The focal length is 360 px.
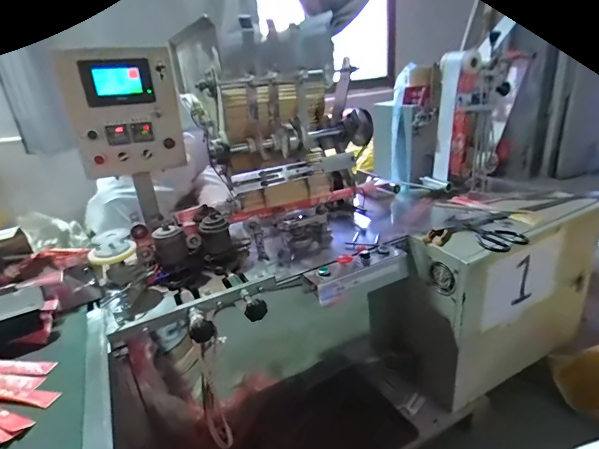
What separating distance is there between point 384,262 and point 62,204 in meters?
1.663

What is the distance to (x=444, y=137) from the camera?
46.16 inches

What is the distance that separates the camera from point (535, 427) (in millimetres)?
1024

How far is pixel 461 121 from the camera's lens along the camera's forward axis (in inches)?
46.53

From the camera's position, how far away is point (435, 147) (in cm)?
122.1

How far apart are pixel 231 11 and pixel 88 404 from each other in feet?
6.014

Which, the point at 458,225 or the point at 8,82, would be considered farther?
the point at 8,82

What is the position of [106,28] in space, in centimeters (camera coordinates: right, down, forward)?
(-85.6, -87.0, 160.2)

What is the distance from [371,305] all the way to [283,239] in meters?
0.315

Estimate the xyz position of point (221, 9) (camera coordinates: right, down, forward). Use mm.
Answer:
(-384, -1067, 1788)

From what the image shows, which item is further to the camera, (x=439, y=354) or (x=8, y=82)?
(x=8, y=82)

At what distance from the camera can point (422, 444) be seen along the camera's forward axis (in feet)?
3.121

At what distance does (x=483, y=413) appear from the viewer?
1.018m

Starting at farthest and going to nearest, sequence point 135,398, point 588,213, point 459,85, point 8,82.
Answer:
1. point 8,82
2. point 459,85
3. point 588,213
4. point 135,398

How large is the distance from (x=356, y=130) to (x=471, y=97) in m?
0.436

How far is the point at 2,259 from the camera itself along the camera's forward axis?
828 millimetres

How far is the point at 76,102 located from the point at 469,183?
1.196 meters

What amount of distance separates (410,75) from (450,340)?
903mm

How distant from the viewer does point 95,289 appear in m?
0.832

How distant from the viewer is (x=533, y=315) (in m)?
0.989

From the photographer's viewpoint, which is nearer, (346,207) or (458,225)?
(458,225)

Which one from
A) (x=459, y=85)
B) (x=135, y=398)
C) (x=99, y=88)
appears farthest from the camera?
(x=459, y=85)

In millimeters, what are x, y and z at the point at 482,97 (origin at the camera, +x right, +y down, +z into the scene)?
(578, -403, 1139)
